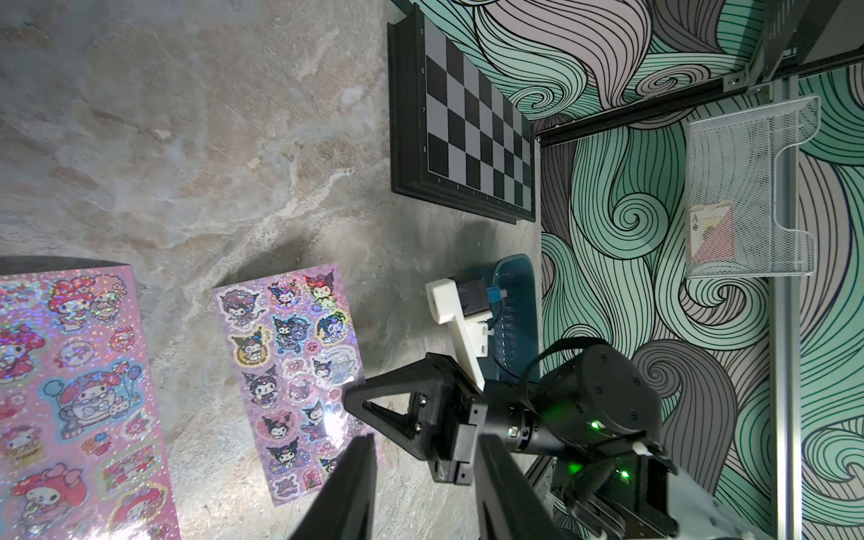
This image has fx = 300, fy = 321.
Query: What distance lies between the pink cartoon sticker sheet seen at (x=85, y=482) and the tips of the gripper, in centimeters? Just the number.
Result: 20.8
